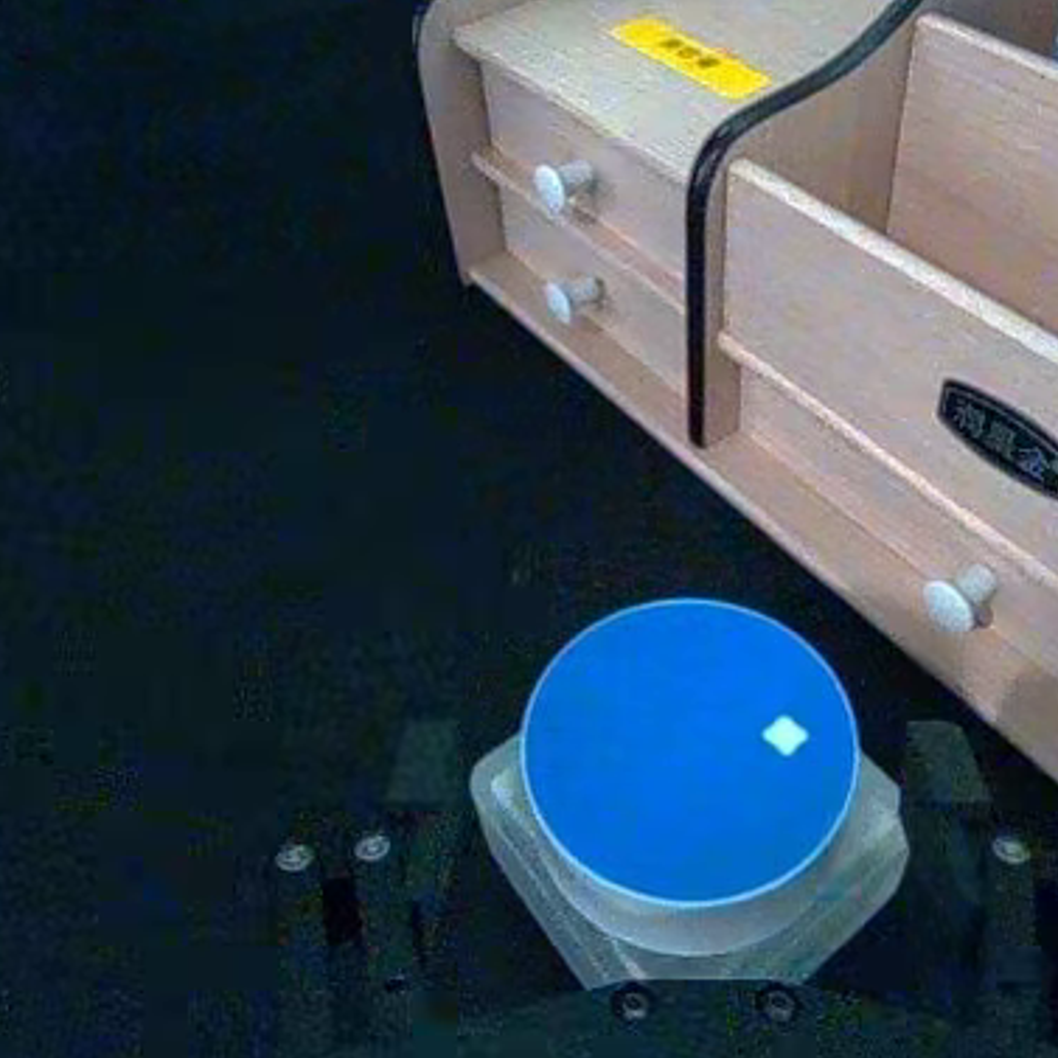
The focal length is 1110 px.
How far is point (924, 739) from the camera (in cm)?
16.6
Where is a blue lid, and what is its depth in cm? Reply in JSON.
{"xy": [688, 731], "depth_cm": 17.6}
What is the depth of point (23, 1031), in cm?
20.0
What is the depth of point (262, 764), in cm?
23.5
